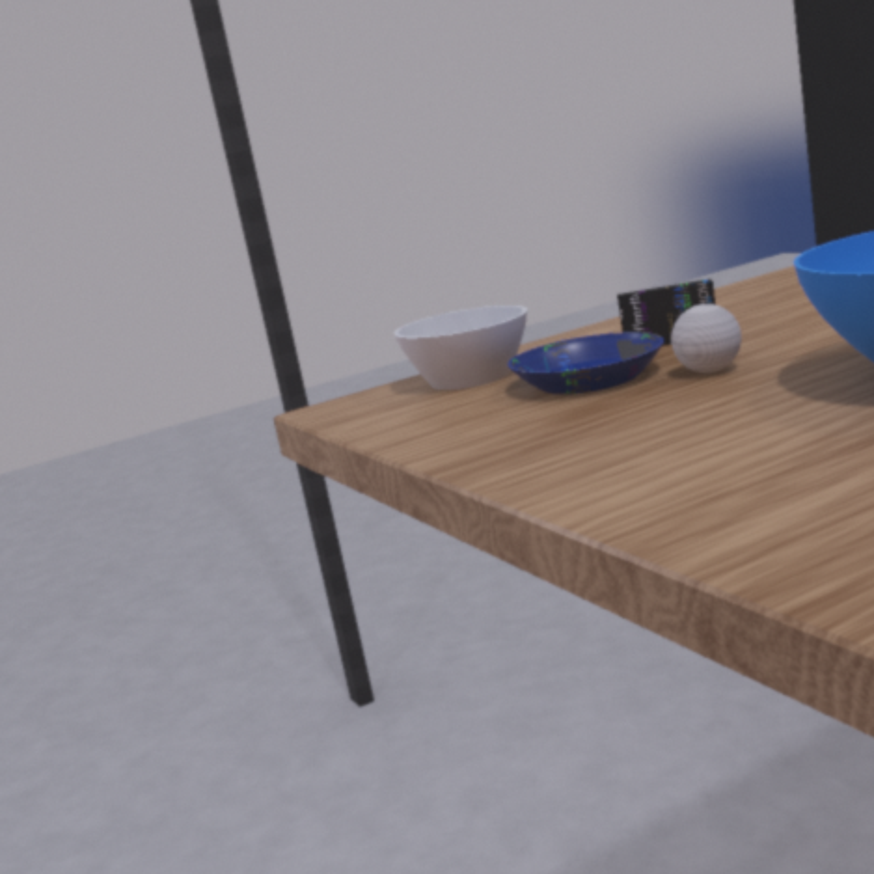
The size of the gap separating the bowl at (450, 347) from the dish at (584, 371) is 1.2 centimetres.
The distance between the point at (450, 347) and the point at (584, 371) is 10.4 centimetres.
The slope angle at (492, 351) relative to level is 65 degrees.
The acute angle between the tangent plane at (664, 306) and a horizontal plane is 90 degrees.
